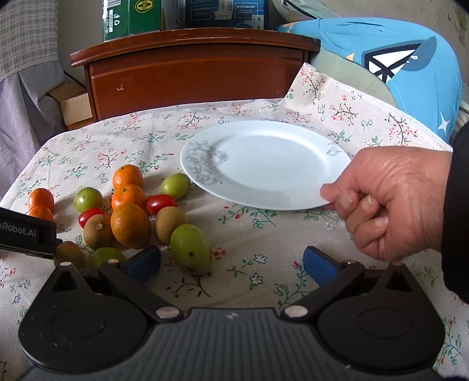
Is the blue cushion at (395,64) more or less of a hazard to an arm working on the right side of the view than to one on the left?
more

Would tapping the blue cushion at (395,64) from the right move it closer to the middle of the image?
yes

